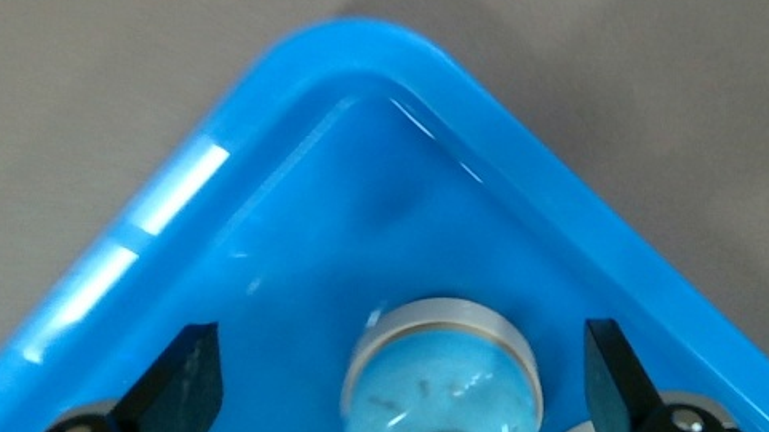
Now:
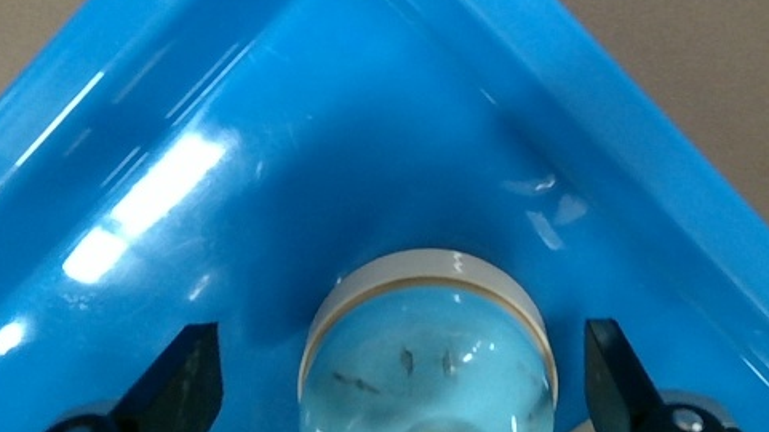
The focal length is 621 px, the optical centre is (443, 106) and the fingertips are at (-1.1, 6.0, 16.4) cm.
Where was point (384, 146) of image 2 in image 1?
[402, 220]
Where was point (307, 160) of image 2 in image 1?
[345, 231]
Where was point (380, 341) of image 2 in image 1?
[404, 371]
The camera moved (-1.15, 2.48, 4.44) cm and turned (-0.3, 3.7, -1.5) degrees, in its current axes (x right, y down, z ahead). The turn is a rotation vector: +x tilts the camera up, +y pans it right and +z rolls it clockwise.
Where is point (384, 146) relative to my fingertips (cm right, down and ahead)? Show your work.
Same point in image 1: (402, 220)
Lens distortion: small
Corrected for the turn = (402, 220) rotated by (0.3, -3.7, 1.5) degrees = (359, 216)
Disparity in y = 216 - 146 = 70 px
Pixels from centre = 216 - 106 = 110 px
Depth = (focal length * move down - pixels from centre * move ahead) / disparity = (621 * 2.48 - 110 * 4.44) / 70 = (1540.08 - 488.4) / 70 = 1051.68 / 70 = 15.0 cm
Right of the camera = (x - centre x) * depth / focal length = (384 - 443) * 15.0 / 621 = -1.4 cm
Down from the camera = (y - centre y) * depth / focal length = (146 - 106) * 15.0 / 621 = 1.0 cm
Offset = (right, down, depth) - fingertips = (-1.4, 1.0, 15.0) - (-1.1, 6.0, 16.4) = (-0.3, -5.0, -1.4) cm
Between the fingers? no
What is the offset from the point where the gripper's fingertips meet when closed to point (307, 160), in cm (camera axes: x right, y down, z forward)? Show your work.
Same point in image 1: (345, 231)
Lens distortion: small
Corrected for the turn = (345, 231) rotated by (0.3, -3.7, 1.5) degrees = (300, 226)
Disparity in y = 226 - 160 = 66 px
Pixels from centre = 226 - 106 = 120 px
Depth = (focal length * move down - pixels from centre * move ahead) / disparity = (621 * 2.48 - 120 * 4.44) / 66 = (1540.08 - 532.8) / 66 = 1007.28 / 66 = 15.3 cm
Right of the camera = (x - centre x) * depth / focal length = (307 - 443) * 15.3 / 621 = -3.4 cm
Down from the camera = (y - centre y) * depth / focal length = (160 - 106) * 15.3 / 621 = 1.3 cm
Offset = (right, down, depth) - fingertips = (-3.4, 1.3, 15.3) - (-1.1, 6.0, 16.4) = (-2.3, -4.7, -1.1) cm
Between the fingers? no
